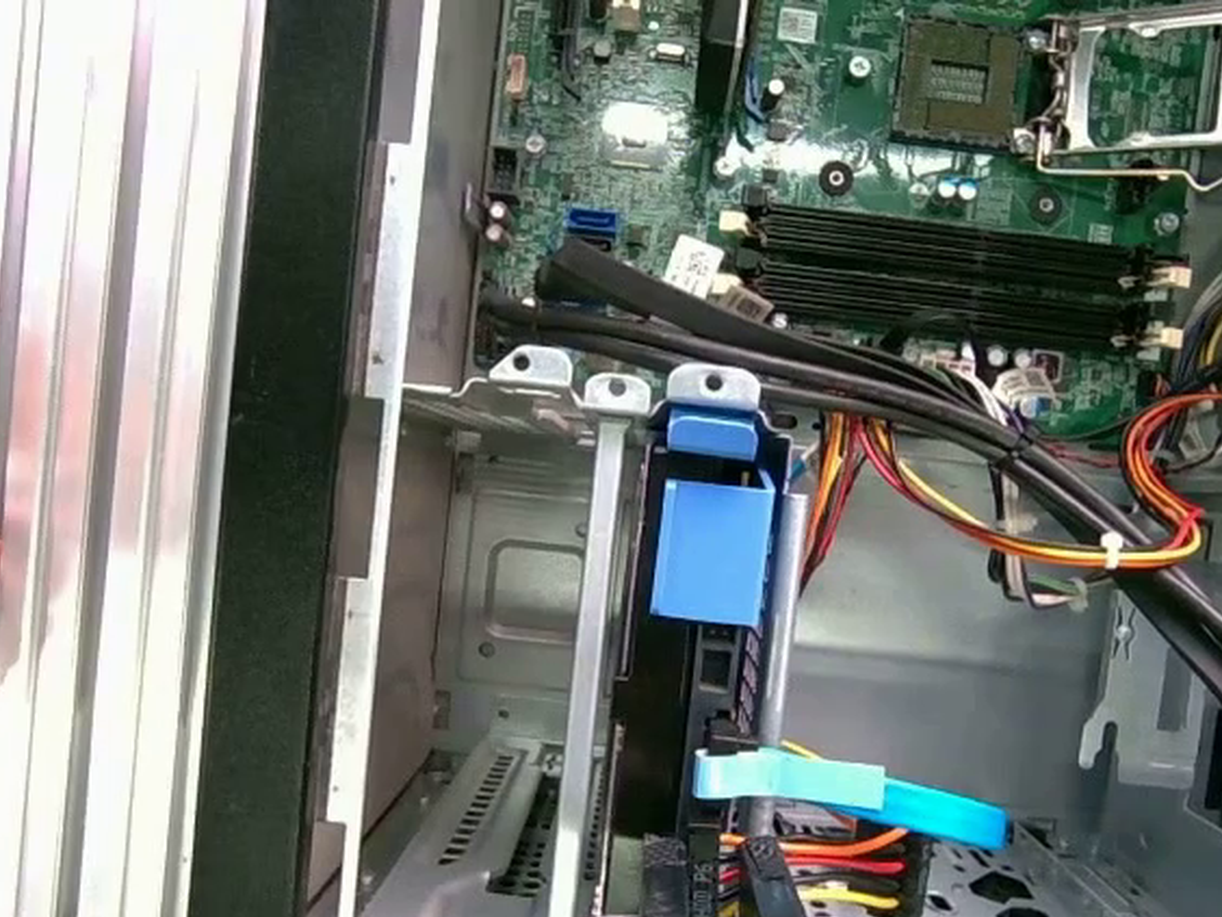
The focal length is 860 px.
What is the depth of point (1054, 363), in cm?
29.7
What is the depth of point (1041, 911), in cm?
26.3
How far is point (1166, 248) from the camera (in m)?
0.30
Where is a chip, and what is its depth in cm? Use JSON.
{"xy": [958, 76], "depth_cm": 29.6}
